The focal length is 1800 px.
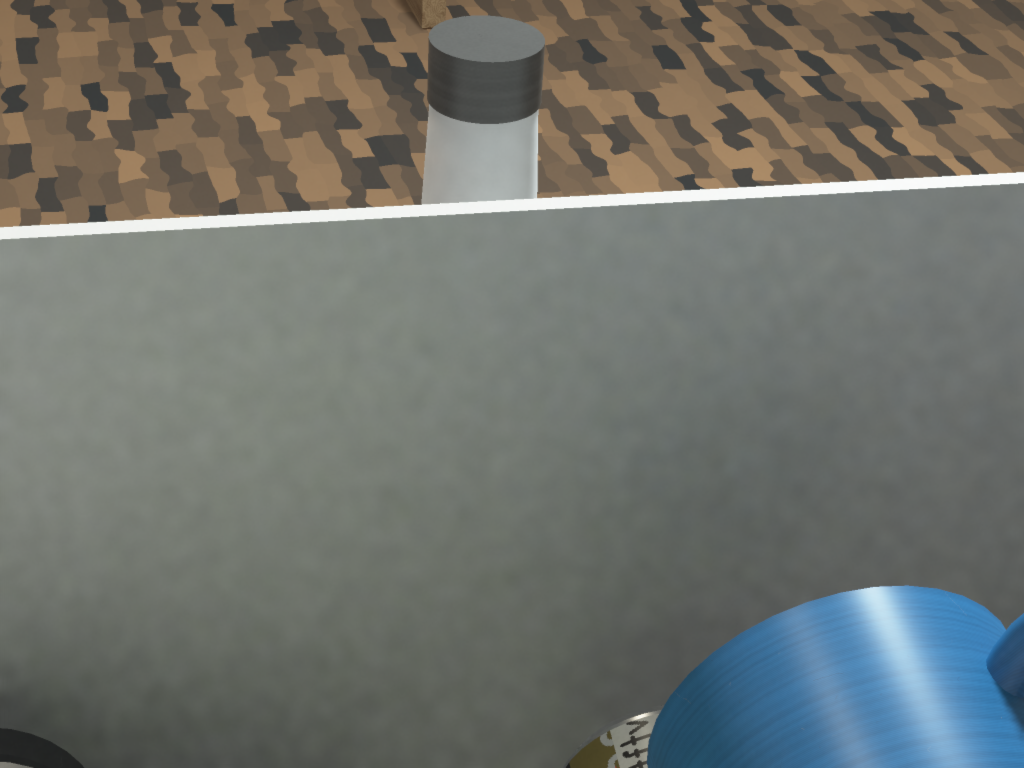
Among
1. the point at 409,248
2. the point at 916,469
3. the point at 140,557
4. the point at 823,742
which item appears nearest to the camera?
the point at 823,742

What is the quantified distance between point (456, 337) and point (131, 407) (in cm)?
7.7

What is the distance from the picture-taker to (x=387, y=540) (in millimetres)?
456

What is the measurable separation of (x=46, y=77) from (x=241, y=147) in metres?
0.331

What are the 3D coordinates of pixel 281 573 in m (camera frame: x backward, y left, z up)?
(-0.455, 0.058, -0.048)

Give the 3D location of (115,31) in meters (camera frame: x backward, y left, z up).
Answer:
(-2.526, 0.555, 0.493)

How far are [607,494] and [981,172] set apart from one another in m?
1.945

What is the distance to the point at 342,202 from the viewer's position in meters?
2.145

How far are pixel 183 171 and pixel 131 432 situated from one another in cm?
181.4

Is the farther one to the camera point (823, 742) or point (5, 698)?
point (5, 698)

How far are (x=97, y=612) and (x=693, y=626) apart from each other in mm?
160

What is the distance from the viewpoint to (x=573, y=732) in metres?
0.509

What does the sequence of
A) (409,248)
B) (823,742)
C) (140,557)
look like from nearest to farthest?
(823,742) < (409,248) < (140,557)

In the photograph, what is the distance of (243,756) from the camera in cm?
48.8

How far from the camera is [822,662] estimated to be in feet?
1.167

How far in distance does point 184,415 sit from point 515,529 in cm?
9.2

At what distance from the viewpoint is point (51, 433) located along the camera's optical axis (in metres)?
0.418

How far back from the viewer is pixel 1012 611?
519 mm

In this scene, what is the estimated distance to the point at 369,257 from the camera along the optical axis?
409 mm

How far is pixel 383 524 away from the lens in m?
0.453

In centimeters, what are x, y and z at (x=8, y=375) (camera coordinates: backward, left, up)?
(-40.7, 11.4, 0.2)

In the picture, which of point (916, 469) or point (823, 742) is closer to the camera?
point (823, 742)
